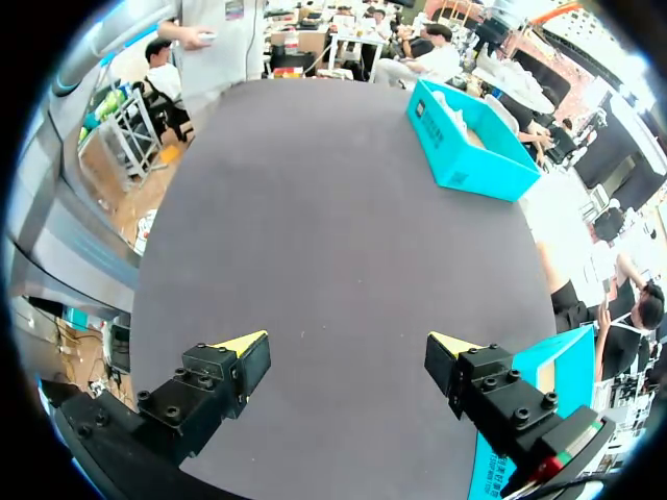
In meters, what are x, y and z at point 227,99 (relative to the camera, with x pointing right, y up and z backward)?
(-0.427, 0.554, -0.538)

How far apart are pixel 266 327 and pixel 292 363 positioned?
65 millimetres

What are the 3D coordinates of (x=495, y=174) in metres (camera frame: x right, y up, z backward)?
(0.354, 0.198, -0.417)

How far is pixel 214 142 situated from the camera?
440mm

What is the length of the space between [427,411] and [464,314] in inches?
7.36

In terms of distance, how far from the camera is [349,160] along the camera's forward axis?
1.512ft

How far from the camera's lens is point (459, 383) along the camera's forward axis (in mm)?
72

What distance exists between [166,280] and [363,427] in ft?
1.346

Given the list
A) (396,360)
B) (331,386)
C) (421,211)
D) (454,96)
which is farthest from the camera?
(454,96)

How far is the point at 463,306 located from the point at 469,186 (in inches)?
11.84

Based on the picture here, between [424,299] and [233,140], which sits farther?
[233,140]

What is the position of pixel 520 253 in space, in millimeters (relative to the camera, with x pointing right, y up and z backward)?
(445, 7, -442)

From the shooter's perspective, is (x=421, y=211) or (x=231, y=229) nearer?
(x=231, y=229)

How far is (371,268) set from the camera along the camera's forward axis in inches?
14.29

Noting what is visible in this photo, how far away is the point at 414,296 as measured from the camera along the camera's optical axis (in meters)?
0.354

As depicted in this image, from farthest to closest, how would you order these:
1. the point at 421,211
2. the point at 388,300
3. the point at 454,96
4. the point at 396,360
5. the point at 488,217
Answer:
the point at 454,96 → the point at 488,217 → the point at 421,211 → the point at 388,300 → the point at 396,360

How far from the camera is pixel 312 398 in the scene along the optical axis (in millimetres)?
266

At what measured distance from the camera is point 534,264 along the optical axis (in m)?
0.439

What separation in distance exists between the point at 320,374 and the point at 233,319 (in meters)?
0.154

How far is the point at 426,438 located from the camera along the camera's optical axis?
25.3 cm

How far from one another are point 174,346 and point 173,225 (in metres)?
0.234

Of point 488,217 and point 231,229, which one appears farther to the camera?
point 488,217

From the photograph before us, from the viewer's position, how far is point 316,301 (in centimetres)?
32.7
